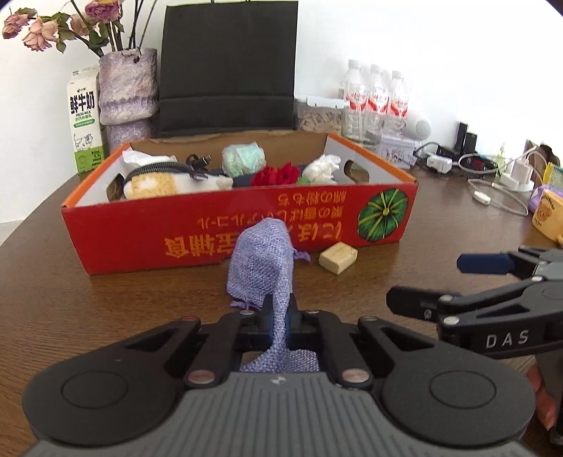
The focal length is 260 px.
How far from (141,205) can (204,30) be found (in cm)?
40.3

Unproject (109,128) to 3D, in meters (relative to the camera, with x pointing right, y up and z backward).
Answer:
(-0.349, 0.221, -0.425)

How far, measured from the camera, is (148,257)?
0.663 feet

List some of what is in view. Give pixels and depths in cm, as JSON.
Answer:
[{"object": "lilac drawstring pouch", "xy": [262, 267], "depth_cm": 15.6}, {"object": "red flower", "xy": [276, 173], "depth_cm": 25.2}, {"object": "brown wooden table", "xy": [422, 224], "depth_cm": 31.1}, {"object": "small tan block", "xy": [338, 258], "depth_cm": 22.6}, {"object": "crumpled white tissue", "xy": [322, 168], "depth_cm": 27.3}, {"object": "red cardboard box", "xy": [141, 238], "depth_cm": 19.0}]

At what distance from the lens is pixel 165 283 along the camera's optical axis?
20.1cm

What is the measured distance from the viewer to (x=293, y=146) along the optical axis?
413 mm

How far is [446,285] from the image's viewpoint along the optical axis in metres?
0.212

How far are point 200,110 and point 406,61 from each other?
21.15 inches

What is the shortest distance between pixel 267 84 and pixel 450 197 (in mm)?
398

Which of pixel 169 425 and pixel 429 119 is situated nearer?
pixel 169 425

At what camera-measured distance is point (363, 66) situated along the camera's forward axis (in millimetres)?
512

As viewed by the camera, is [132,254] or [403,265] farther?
[403,265]

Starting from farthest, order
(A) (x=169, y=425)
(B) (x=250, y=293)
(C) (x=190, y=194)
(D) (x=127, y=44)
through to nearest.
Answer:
1. (D) (x=127, y=44)
2. (C) (x=190, y=194)
3. (B) (x=250, y=293)
4. (A) (x=169, y=425)

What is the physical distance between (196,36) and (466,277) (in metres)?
0.556

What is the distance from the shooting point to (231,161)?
1.139 ft

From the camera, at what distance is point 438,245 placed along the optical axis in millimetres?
271

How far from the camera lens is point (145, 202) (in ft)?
0.570

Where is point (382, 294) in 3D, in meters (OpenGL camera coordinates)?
(0.086, -0.049, -0.204)
